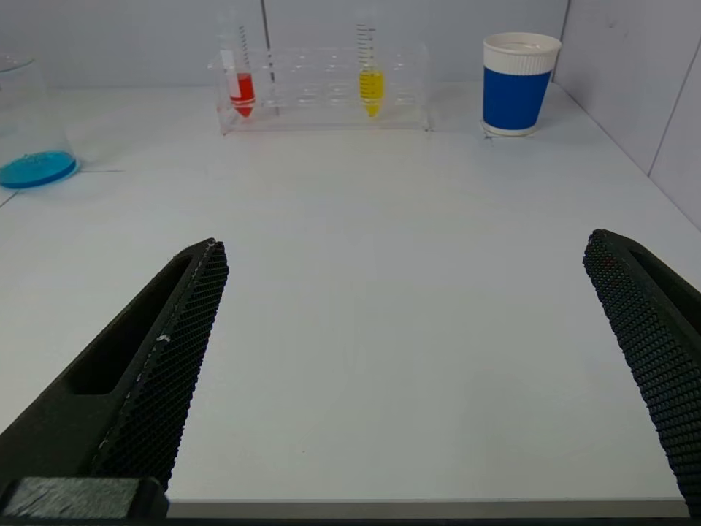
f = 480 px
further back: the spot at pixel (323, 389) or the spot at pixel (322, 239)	The spot at pixel (322, 239)
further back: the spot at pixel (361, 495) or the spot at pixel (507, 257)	The spot at pixel (507, 257)
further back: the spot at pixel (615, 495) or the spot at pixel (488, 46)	The spot at pixel (488, 46)
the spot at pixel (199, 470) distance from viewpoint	9.0 inches
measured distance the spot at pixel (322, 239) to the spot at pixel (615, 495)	9.9 inches
